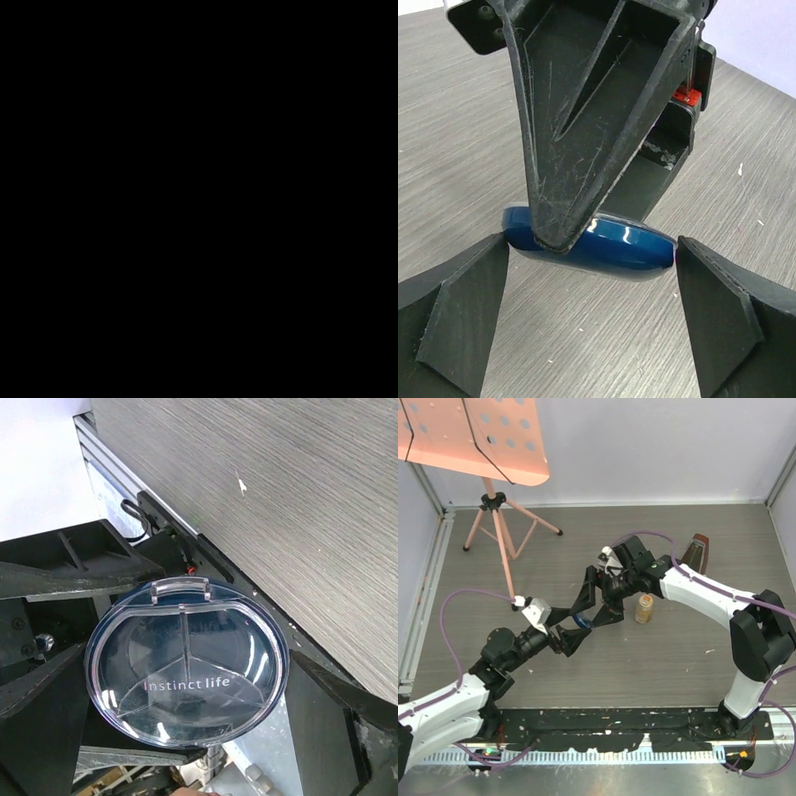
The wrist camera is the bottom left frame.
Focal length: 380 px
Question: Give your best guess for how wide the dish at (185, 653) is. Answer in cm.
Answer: 6.8 centimeters.

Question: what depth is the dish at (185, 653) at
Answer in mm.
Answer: 132 millimeters.

